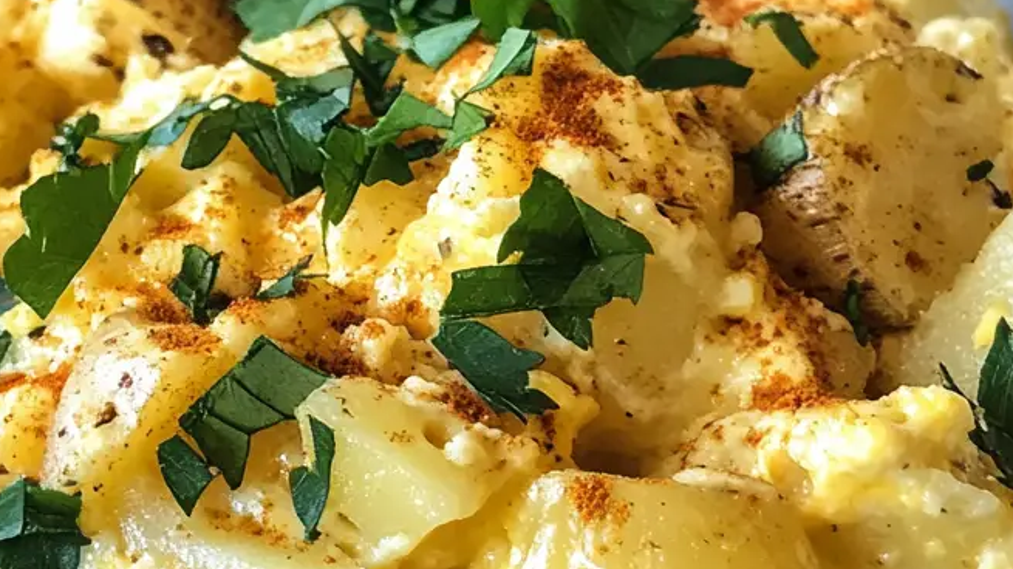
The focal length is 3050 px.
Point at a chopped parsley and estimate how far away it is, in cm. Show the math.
Position in the image: (554, 263)
Edges: (441, 306), (645, 237)
Span in the image = sqrt((645 - 441)^2 + (306 - 237)^2) = 215 px
Physical span: about 2.1 cm
Depth = focal length * physical span / span in the image = 3050 * 2.1 / 215 = 29.8 cm
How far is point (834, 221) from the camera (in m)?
0.314
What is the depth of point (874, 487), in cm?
28.8
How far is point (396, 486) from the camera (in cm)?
28.4
